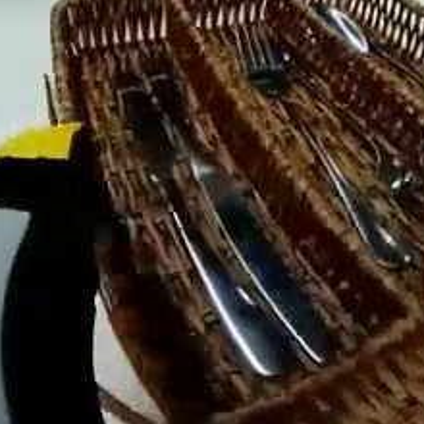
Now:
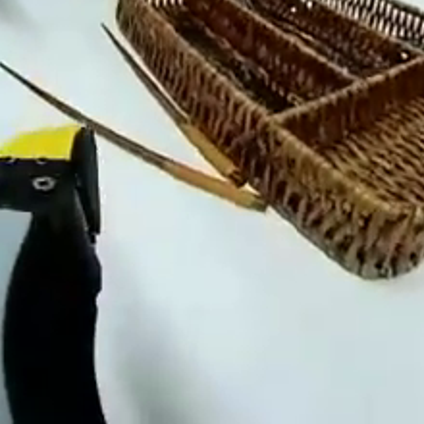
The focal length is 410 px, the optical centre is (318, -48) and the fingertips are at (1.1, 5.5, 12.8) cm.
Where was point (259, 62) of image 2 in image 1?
[245, 176]
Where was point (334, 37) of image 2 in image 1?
[375, 108]
